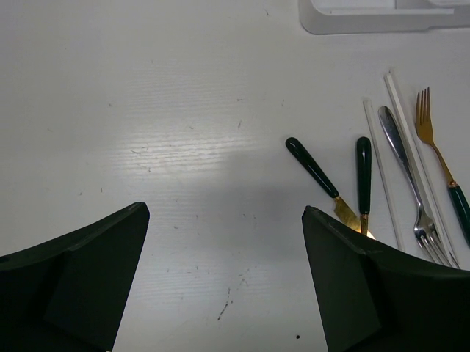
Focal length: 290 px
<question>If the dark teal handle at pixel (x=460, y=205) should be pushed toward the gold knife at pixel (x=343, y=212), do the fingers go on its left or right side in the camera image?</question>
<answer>right</answer>
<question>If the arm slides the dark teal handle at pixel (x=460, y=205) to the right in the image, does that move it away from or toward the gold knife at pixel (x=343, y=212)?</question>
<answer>away from</answer>
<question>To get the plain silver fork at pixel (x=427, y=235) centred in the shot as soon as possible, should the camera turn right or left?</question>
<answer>right</answer>
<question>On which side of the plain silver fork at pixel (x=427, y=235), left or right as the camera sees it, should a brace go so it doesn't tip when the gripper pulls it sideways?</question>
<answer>left</answer>
